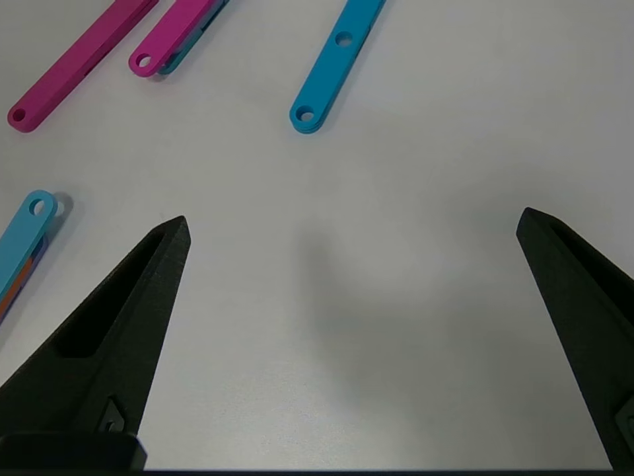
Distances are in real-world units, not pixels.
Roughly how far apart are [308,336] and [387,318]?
3.8 cm

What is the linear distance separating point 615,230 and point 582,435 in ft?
0.301

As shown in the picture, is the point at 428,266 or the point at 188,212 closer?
the point at 428,266

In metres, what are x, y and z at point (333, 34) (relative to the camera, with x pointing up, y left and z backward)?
(0.113, -0.009, -0.241)

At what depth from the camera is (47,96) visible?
26.4cm

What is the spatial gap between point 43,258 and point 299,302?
0.488 feet

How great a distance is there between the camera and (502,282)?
19.7 cm

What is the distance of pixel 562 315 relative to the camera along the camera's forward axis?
0.328 ft

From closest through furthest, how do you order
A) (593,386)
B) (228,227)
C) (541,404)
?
(593,386) < (541,404) < (228,227)

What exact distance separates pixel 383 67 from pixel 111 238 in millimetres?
177

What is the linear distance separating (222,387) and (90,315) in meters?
0.131

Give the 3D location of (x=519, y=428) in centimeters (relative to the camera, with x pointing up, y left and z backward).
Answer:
(-8.0, -8.6, -17.9)

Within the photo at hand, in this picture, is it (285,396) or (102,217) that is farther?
(102,217)

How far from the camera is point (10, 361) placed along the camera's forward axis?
0.226 m

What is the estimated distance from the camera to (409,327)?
0.650ft

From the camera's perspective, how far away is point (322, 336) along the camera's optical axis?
20.3 cm

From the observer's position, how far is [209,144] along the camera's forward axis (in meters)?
0.243

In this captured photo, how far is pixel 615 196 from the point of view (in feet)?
0.654

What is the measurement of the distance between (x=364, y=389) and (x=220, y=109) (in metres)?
0.171

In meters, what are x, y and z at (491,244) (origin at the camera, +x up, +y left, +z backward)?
(-0.003, -0.082, -0.203)

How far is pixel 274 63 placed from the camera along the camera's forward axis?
25.1 centimetres

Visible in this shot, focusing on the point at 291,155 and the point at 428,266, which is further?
the point at 291,155

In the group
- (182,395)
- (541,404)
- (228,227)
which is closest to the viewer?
(541,404)
